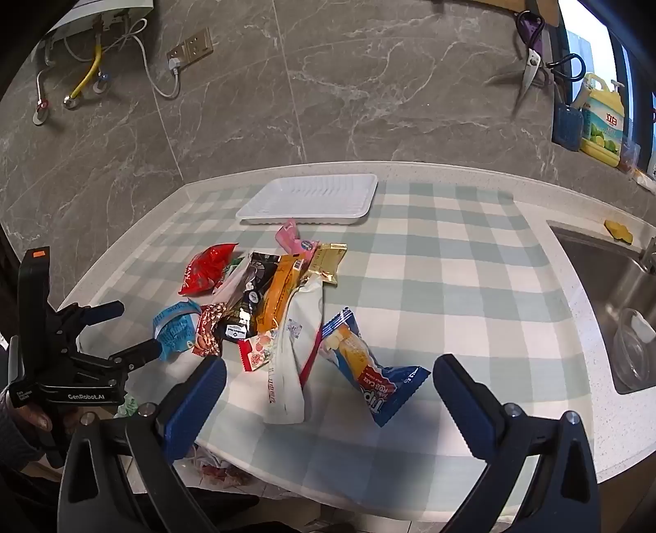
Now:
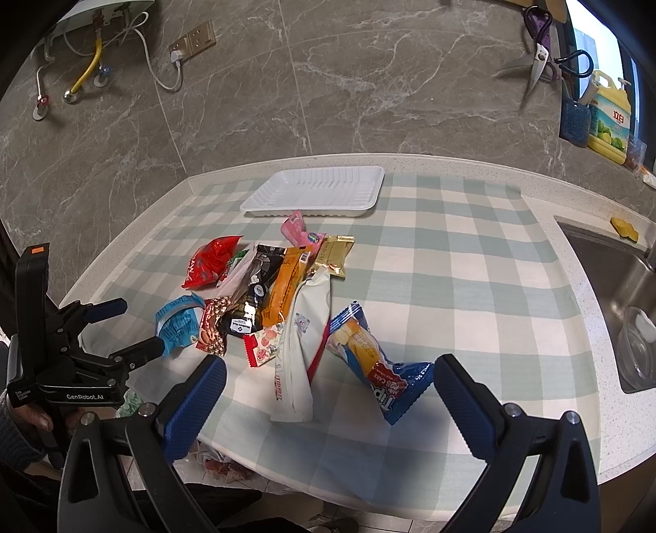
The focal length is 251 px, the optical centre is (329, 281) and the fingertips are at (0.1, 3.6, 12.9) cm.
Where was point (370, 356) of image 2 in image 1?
[360, 360]
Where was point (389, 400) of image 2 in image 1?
[379, 403]
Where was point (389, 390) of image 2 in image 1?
[378, 393]
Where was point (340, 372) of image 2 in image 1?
[331, 376]
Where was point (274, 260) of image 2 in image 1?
[268, 267]
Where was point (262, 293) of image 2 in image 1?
[256, 300]
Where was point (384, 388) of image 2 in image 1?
[374, 391]
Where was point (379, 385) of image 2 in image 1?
[369, 388]
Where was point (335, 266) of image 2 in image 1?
[328, 273]
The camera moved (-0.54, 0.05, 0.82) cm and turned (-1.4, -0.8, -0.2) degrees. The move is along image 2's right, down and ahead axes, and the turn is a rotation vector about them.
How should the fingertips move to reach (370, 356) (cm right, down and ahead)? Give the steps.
Match in image 1: (360, 360)
Lens distortion: small
With the camera's turn undone = (360, 360) rotated by (1.4, 0.8, 0.2) degrees = (363, 354)
Parallax in x = 363 − 370 = -7 px, too small to triangulate
Depth ≈ 20.4 cm
Right of the camera ≈ 3.5 cm
Down from the camera ≈ 6.3 cm
From the fingertips = (right, down, depth) − fingertips = (3.5, 6.3, 20.4) − (0.1, 3.6, 12.9) = (3.4, 2.7, 7.5) cm
Between the fingers? no
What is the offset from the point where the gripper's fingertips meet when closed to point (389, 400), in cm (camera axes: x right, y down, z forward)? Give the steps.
Match in image 1: (379, 403)
Lens distortion: too large to triangulate
Depth ≈ 17.9 cm
Right of the camera ≈ 4.8 cm
Down from the camera ≈ 9.4 cm
From the fingertips = (right, down, depth) − fingertips = (4.8, 9.4, 17.9) − (0.1, 3.6, 12.9) = (4.7, 5.8, 5.0) cm
Between the fingers? no
